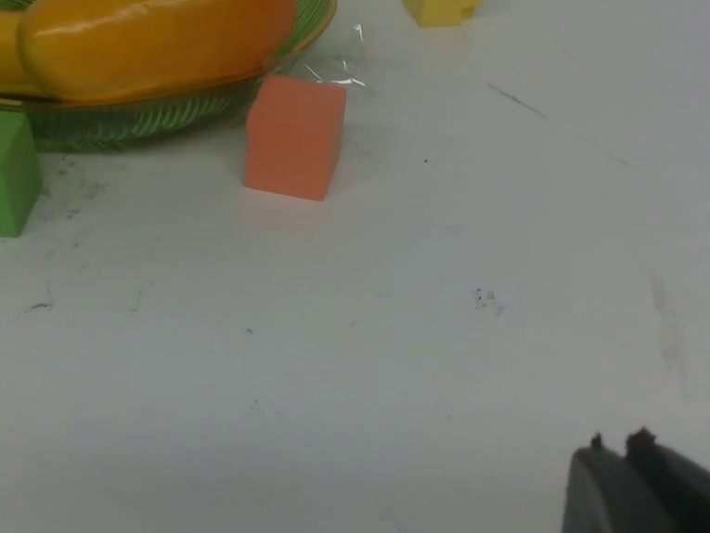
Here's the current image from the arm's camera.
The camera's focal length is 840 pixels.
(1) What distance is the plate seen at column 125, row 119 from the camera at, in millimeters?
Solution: 343 mm
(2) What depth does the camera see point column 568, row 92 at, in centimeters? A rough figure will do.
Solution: 44 cm
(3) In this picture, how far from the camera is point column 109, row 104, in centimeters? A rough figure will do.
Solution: 33 cm
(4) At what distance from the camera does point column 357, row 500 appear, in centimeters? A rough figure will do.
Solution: 24 cm
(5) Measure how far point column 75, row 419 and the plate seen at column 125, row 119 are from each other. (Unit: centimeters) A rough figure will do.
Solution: 14 cm
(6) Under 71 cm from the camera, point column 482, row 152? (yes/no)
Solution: Yes
